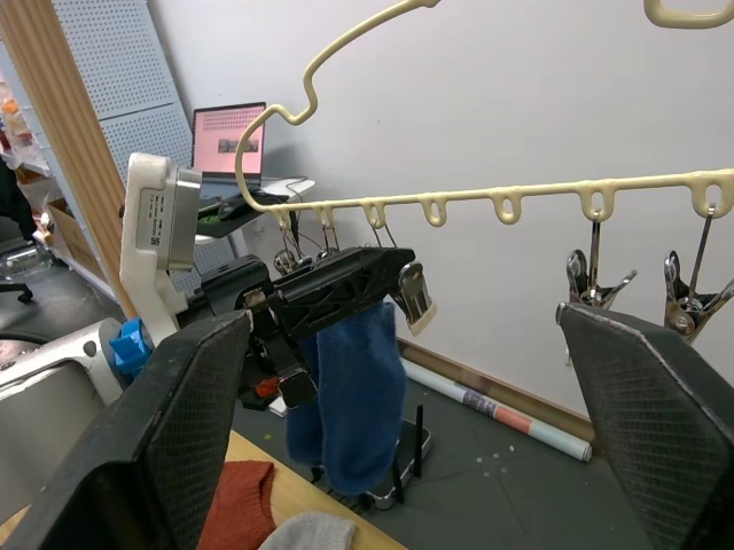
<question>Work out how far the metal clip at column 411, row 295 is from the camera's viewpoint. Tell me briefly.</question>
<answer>Depth: 21.2 centimetres.</answer>
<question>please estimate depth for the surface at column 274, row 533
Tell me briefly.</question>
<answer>Around 35.5 centimetres.</answer>
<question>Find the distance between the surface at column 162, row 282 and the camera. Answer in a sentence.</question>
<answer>I'd say 17.2 centimetres.</answer>
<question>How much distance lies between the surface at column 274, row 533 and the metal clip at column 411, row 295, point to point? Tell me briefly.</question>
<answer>About 26.3 centimetres.</answer>
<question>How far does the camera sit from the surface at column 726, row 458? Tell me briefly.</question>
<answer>Looks like 5.8 centimetres.</answer>
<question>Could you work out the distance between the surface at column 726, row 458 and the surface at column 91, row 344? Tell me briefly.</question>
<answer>Looks like 19.7 centimetres.</answer>
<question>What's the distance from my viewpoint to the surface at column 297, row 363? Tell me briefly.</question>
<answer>19.6 centimetres or so.</answer>
